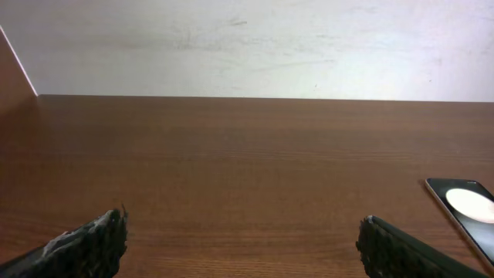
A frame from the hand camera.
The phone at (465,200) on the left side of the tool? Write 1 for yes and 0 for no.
0
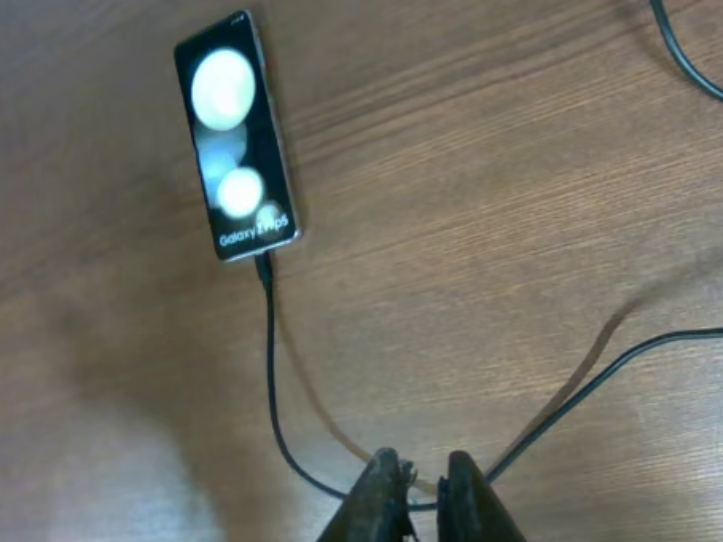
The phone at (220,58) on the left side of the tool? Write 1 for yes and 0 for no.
1
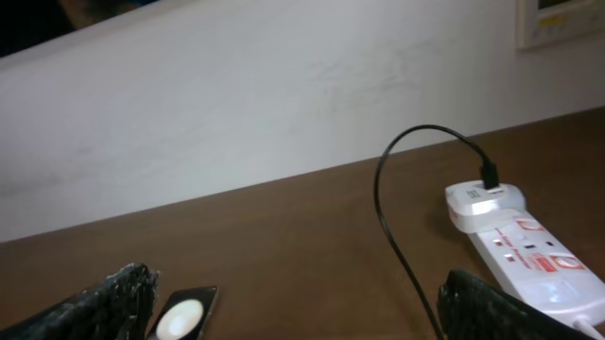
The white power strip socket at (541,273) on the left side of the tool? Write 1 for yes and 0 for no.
0
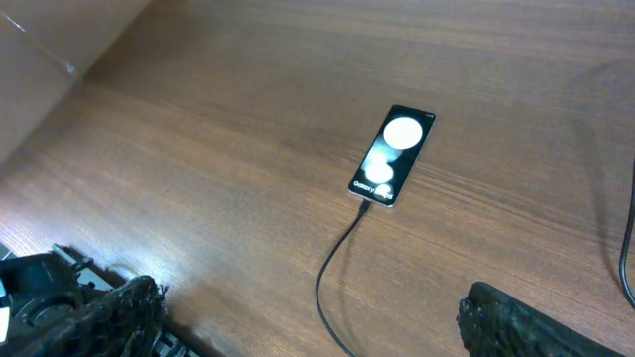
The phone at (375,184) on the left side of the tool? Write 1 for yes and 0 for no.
0
